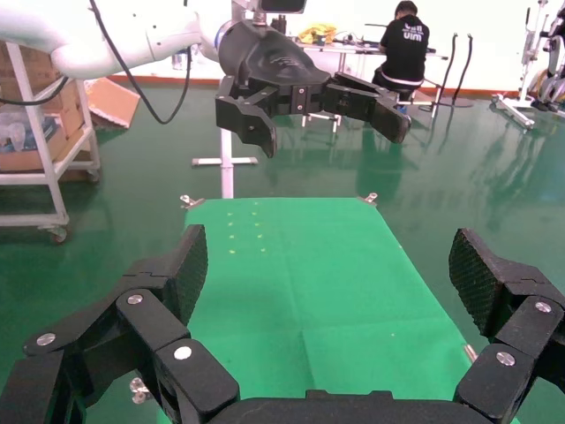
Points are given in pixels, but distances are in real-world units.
**Question:** Please estimate how far the spot at pixel (280,331) lies from the spot at pixel (139,121).
**Answer:** 4.02m

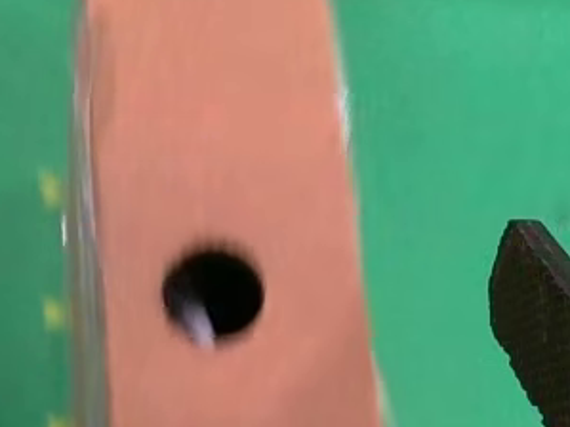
**Question:** Please estimate how far the spot at pixel (559,67) lies from the spot at pixel (553,126).
**Answer:** 0.04m

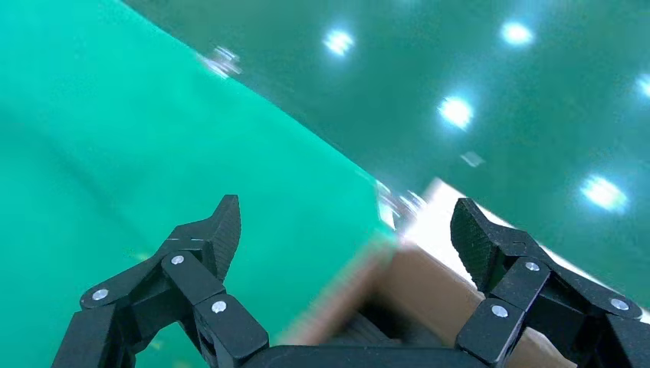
**Question:** Please estimate how far the spot at pixel (319,79) lies from the spot at pixel (109,182).
**Answer:** 0.43m

